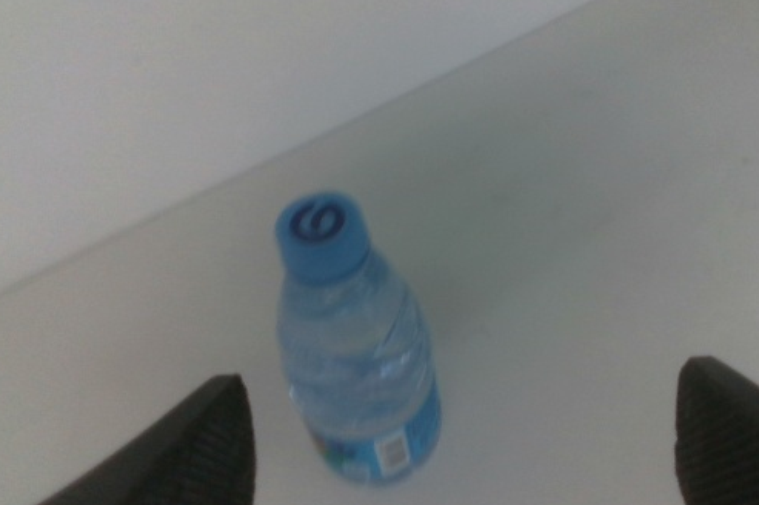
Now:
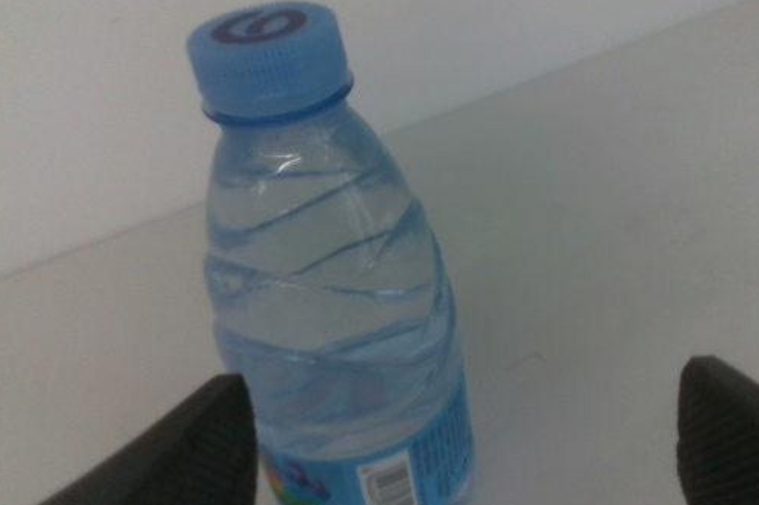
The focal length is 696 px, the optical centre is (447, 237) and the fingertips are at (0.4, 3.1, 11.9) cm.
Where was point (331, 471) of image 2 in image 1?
[358, 444]
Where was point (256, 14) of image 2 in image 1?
[312, 207]
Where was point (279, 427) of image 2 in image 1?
[330, 426]
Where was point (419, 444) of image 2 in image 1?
[409, 424]
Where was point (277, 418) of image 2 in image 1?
[326, 420]
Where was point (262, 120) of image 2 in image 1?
[325, 281]
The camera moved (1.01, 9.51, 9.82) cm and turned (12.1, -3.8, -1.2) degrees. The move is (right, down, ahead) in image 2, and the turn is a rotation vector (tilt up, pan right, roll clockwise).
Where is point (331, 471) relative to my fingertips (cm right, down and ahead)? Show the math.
Same point in image 1: (358, 444)
Lens distortion: small
Without the rotation = (358, 444) rotated by (-12.1, 3.8, 1.2) degrees = (392, 614)
Shift in y = 614 - 471 = 143 px
Pixels from centre = 614 - 237 = 377 px
Depth = (focal length × move down - pixels from centre × move ahead) / shift = (696 × 9.51 - 377 × 9.82) / 143 = (6618.96 - 3702.14) / 143 = 2916.82 / 143 = 20.4 cm
Right of the camera = (x - centre x) × depth / focal length = (331 - 447) × 20.4 / 696 = -3.4 cm
Down from the camera = (y - centre y) × depth / focal length = (471 - 237) × 20.4 / 696 = 6.9 cm
From the fingertips = (right, down, depth) - fingertips = (-3.4, 6.9, 20.4) - (0.4, 3.1, 11.9) = (-3.8, 3.8, 8.5) cm
Between the fingers? no
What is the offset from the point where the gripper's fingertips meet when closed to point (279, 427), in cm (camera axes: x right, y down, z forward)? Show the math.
Same point in image 1: (330, 426)
Lens distortion: small
Without the rotation = (330, 426) rotated by (-12.1, 3.8, 1.2) degrees = (363, 591)
Shift in y = 591 - 427 = 164 px
Pixels from centre = 591 - 237 = 354 px
Depth = (focal length × move down - pixels from centre × move ahead) / shift = (696 × 9.51 - 354 × 9.82) / 164 = (6618.96 - 3476.28) / 164 = 3142.68 / 164 = 19.2 cm
Right of the camera = (x - centre x) × depth / focal length = (279 - 447) × 19.2 / 696 = -4.6 cm
Down from the camera = (y - centre y) × depth / focal length = (427 - 237) × 19.2 / 696 = 5.2 cm
From the fingertips = (right, down, depth) - fingertips = (-4.6, 5.2, 19.2) - (0.4, 3.1, 11.9) = (-5.0, 2.1, 7.3) cm
Between the fingers? no
